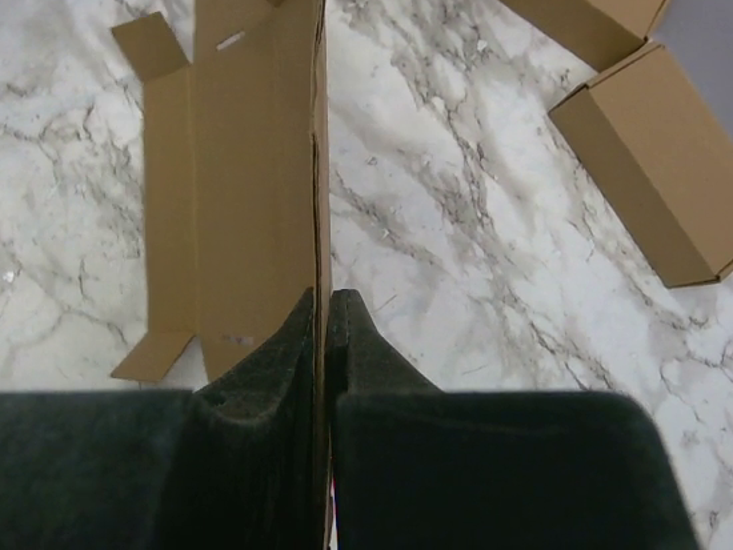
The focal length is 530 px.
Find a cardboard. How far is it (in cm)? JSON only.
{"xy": [640, 129], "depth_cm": 41.1}
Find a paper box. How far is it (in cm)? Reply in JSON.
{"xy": [235, 117], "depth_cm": 29.7}
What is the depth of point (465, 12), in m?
0.461
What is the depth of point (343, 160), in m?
0.408
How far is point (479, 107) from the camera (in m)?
0.443
